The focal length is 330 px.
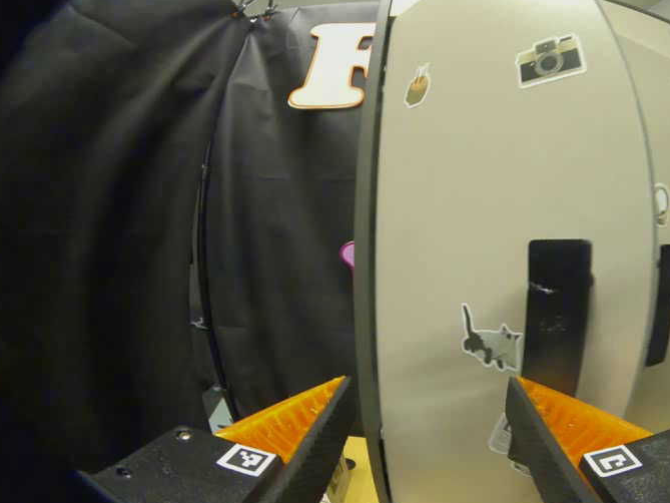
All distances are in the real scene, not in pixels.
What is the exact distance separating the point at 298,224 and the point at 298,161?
16.3 cm

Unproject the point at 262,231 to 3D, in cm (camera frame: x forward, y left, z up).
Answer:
(73.3, 17.0, 4.9)

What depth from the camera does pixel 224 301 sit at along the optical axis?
28.81 inches

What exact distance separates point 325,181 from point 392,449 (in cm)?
59.4

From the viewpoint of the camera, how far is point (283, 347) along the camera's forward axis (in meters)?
0.74

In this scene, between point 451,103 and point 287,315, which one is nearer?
point 451,103

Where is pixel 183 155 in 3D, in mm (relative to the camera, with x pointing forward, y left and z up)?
(653, 364, 234)

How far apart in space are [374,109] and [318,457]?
34.2 centimetres

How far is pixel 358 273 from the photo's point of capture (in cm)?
33.1

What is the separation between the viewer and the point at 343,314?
0.72 meters

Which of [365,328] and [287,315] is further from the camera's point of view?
[287,315]

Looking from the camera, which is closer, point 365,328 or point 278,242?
point 365,328

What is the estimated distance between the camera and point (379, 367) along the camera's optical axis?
319 millimetres

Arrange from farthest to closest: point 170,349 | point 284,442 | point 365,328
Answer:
1. point 170,349
2. point 365,328
3. point 284,442

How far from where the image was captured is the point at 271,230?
731 mm

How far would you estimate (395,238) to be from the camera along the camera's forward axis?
0.29 metres

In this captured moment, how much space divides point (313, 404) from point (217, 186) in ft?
2.30

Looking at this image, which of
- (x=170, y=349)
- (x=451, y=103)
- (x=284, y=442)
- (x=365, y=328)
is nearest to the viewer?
(x=284, y=442)

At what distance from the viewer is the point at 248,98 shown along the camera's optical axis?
72.7 cm

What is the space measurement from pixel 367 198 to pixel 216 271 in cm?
53.2

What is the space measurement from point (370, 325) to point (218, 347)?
563mm

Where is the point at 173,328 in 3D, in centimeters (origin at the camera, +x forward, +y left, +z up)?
(65.0, 38.2, -19.1)

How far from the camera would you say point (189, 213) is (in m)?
0.69
